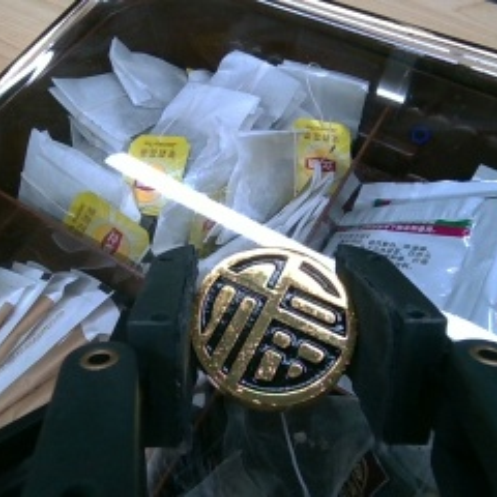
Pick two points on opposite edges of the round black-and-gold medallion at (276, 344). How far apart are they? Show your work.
Physical size ≈ 3.0 cm
Endpoints: (251, 252), (292, 403)
Apparent size = √((292 − 251)² + (403 − 252)²) = 156 px
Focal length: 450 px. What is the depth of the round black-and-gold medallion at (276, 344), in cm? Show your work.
Distance from the camera = focal length × physical size / apparent size = 450 × 3.0 / 156 = 8.7 cm
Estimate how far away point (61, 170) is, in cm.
17.0
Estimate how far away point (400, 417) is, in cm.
7.5
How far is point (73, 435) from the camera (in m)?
0.053
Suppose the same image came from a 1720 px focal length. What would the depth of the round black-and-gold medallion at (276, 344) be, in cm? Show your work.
Distance from the camera = focal length × physical size / apparent size = 1720 × 3.0 / 156 = 33.1 cm
